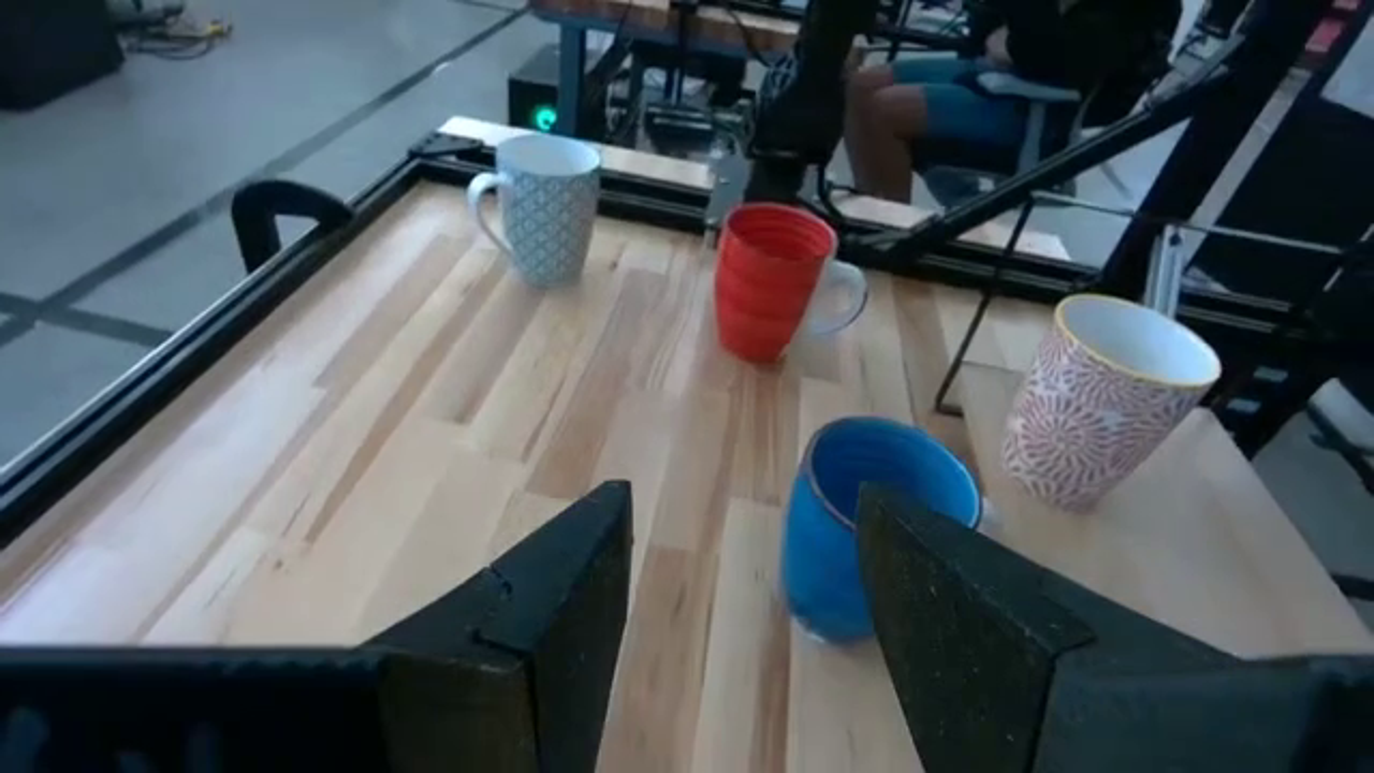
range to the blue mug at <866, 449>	37.3 centimeters.
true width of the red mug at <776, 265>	11.4 centimeters.
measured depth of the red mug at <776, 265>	49.2 centimeters.
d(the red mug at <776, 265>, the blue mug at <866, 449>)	17.3 centimeters.
